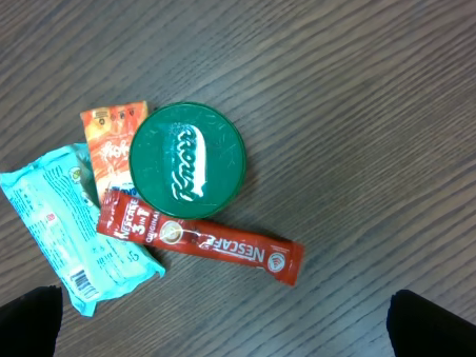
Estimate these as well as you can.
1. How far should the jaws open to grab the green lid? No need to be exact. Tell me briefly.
About 65 mm, judging by the image.
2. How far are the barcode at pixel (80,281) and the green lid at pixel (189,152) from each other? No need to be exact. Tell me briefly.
Estimated: 150 mm.
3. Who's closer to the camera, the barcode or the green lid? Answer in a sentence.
The green lid is nearer.
